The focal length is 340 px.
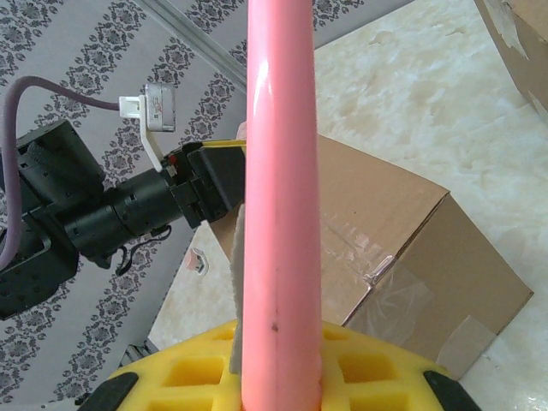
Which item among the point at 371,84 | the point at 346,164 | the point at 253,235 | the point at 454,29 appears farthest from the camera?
the point at 371,84

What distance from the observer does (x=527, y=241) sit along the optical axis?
0.283 m

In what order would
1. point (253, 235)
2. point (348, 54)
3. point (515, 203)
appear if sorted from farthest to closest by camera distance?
1. point (348, 54)
2. point (515, 203)
3. point (253, 235)

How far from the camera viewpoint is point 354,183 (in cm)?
22.4

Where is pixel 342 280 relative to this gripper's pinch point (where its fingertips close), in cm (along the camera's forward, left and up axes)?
(9.9, -3.9, -0.5)

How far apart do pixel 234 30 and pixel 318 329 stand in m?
0.864

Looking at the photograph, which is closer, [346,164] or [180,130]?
[346,164]

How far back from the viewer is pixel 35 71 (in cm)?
65.6

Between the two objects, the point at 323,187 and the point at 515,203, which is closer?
the point at 323,187

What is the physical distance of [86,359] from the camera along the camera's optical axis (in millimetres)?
718

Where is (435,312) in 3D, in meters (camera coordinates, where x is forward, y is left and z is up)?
(0.211, -0.102, -0.066)

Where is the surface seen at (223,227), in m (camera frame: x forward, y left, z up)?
(0.314, 0.047, -0.017)

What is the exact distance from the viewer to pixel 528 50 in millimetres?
212

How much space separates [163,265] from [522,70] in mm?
763

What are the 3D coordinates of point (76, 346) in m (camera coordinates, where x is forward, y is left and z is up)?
(0.706, 0.419, -0.291)

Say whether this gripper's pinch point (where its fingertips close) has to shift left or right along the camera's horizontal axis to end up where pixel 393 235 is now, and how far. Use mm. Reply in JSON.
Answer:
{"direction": "right", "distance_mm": 65}

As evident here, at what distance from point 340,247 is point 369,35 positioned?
53.9cm

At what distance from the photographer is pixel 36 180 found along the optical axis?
10.80 inches

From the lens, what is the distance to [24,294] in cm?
29.3

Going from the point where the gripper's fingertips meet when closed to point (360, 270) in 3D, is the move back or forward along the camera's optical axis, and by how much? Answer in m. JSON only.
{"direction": "forward", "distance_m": 0.095}

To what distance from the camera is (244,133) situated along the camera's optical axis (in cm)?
59.8

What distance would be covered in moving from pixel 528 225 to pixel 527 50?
5.82 inches

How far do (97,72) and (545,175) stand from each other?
31.56 inches

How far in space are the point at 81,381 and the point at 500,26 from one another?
2.942 feet

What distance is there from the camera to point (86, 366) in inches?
28.21

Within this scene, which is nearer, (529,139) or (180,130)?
(529,139)

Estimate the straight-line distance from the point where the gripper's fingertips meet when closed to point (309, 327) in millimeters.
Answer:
42
